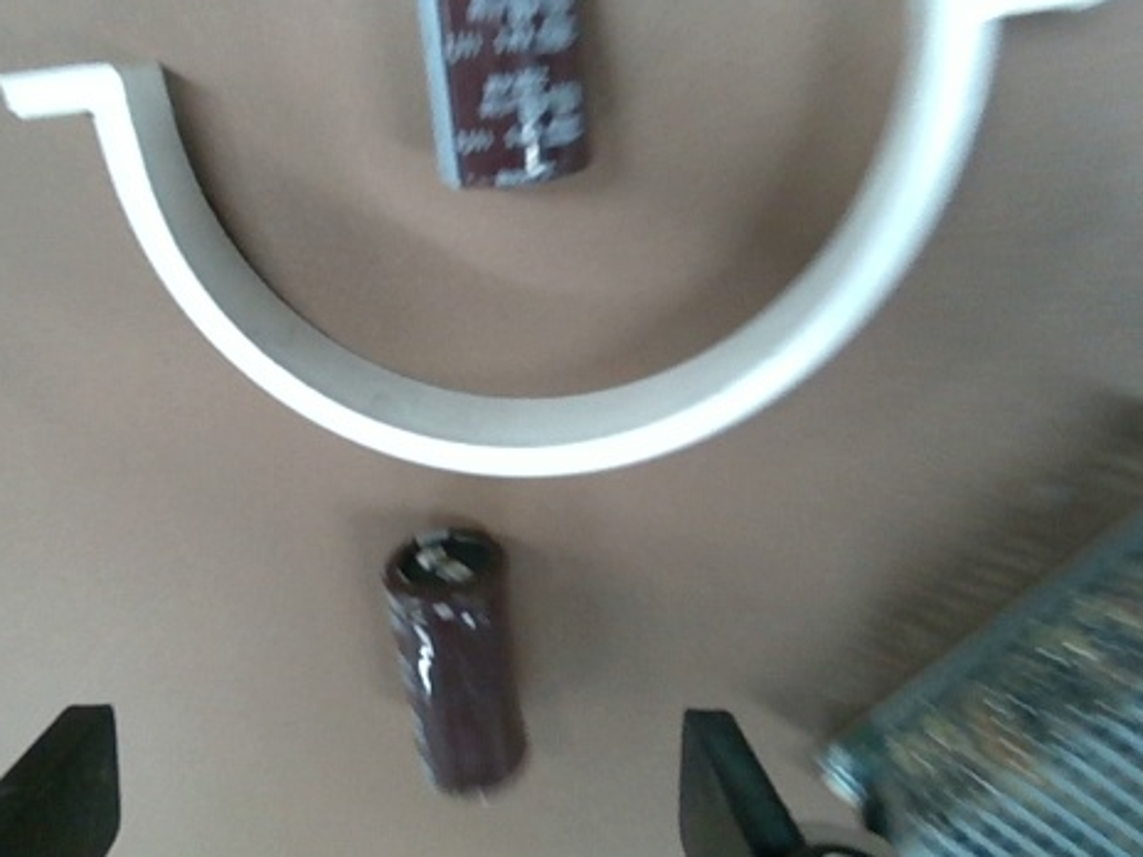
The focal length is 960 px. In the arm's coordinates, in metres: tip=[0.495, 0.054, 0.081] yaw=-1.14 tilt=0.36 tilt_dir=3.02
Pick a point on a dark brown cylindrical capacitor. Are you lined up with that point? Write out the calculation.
Dark brown cylindrical capacitor: pixel (447, 572)
Where the gripper would land: (472, 545)
Error right in the image ≈ -0.005 m
Error up in the image ≈ -0.004 m
Image right, in the arm's axes = (cos(yaw), sin(yaw)) = (cos(-1.14), sin(-1.14)) = (0.418, -0.909)
Image up, in the arm's axes = (-sin(yaw), cos(yaw)) = (0.909, 0.418)
Move = error right × image right + error up × image up = -0.005 × (0.418, -0.909) + (-0.004) × (0.909, 0.418) = (-0.006, 0.003) m
New position = tip + move = (0.495, 0.054) + (-0.006, 0.003) = (0.489, 0.057) m
Distance to move = √((-0.006)² + 0.003²) = 0.007 m
Lined up (within 0.02 m)? 0.007 < 0.02, so yes
